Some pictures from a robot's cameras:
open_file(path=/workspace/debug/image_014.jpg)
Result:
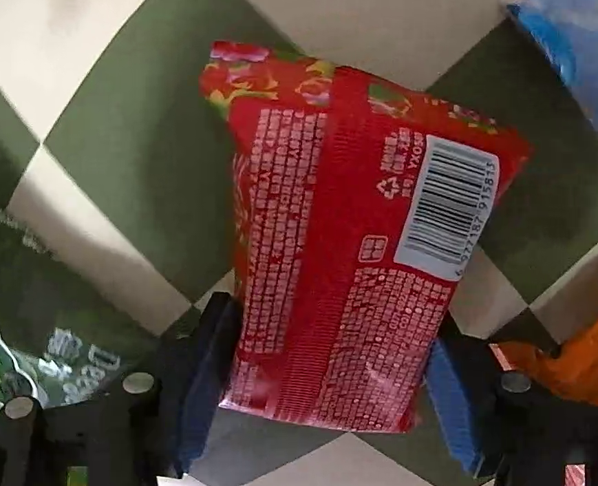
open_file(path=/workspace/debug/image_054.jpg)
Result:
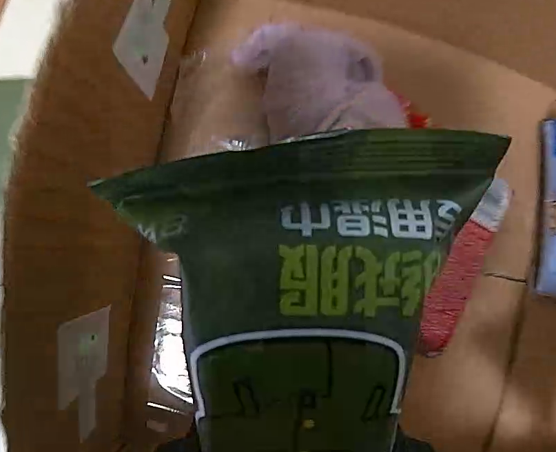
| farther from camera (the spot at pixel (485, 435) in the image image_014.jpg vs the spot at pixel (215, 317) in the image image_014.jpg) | The spot at pixel (215, 317) in the image image_014.jpg. |
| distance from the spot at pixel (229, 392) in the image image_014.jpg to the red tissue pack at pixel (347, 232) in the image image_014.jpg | 0.054 meters. |
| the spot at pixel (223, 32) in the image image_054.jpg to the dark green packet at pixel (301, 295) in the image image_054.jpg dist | 0.162 meters. |
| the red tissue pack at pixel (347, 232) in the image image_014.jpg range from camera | 0.085 meters. |
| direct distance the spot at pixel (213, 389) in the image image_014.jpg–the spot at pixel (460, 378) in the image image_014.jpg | 0.052 meters. |
